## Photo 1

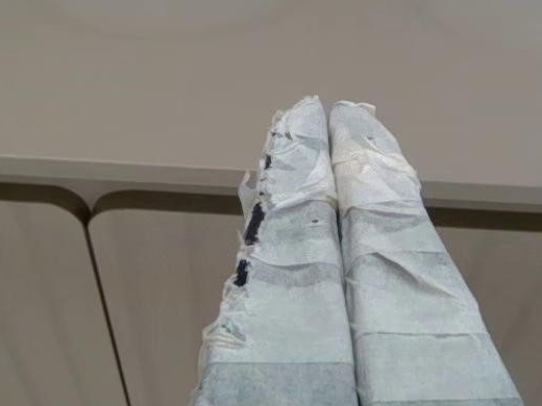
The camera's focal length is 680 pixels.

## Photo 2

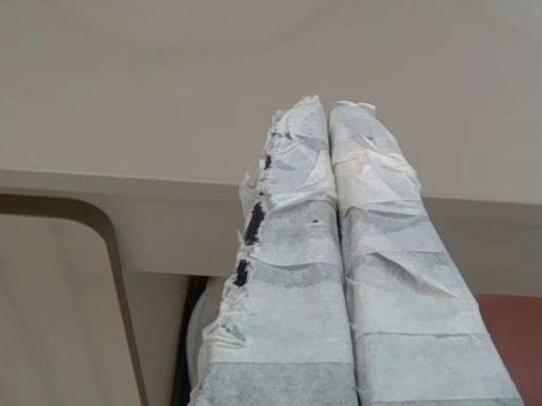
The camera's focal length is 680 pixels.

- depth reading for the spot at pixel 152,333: 531 mm
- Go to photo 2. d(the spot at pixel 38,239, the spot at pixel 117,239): 45 mm
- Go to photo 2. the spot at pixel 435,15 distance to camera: 480 mm
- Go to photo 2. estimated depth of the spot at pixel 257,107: 404 mm
